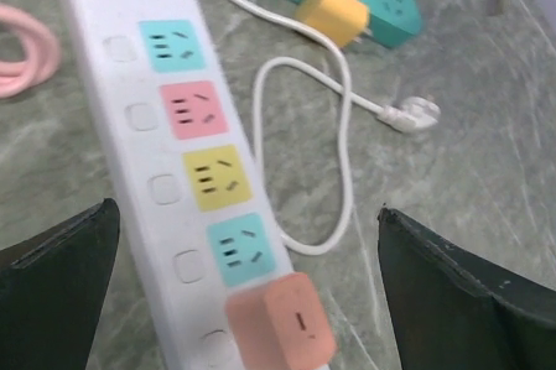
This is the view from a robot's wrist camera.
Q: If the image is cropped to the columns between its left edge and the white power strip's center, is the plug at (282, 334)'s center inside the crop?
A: No
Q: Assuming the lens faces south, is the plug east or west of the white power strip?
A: West
